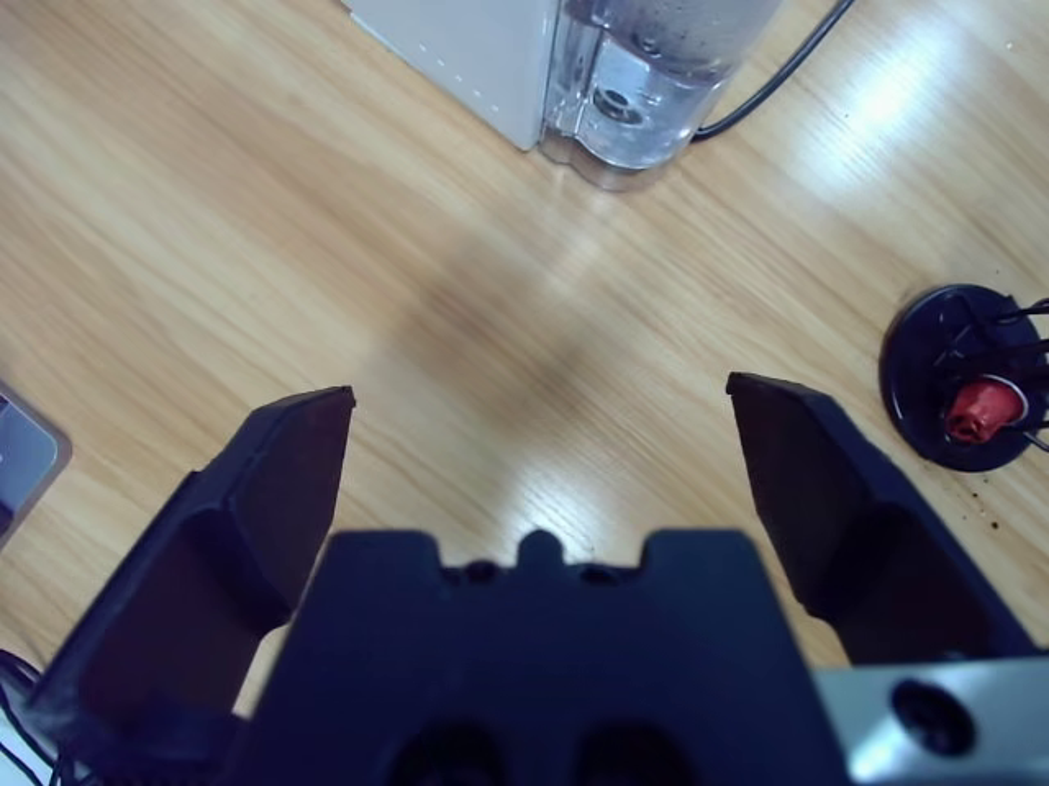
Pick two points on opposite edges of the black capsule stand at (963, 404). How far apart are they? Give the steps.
Real size ≈ 10.9 cm
Edges: (963, 284), (963, 470)
Apparent size = 470 − 284 = 186 px
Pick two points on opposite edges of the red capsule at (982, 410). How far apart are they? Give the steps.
Real size ≈ 2.9 cm
Edges: (966, 387), (997, 432)
Apparent size = √((997 − 966)² + (432 − 387)²) = 55 px
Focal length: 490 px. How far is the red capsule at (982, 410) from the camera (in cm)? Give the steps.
Depth = focal length × real size ÷ apparent size = 490 × 2.9 ÷ 55 = 25.8 cm
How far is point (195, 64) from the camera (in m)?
0.26
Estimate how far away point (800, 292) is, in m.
0.28
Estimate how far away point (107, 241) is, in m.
0.25
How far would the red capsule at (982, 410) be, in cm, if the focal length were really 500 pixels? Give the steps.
Depth = focal length × real size ÷ apparent size = 500 × 2.9 ÷ 55 = 26.4 cm
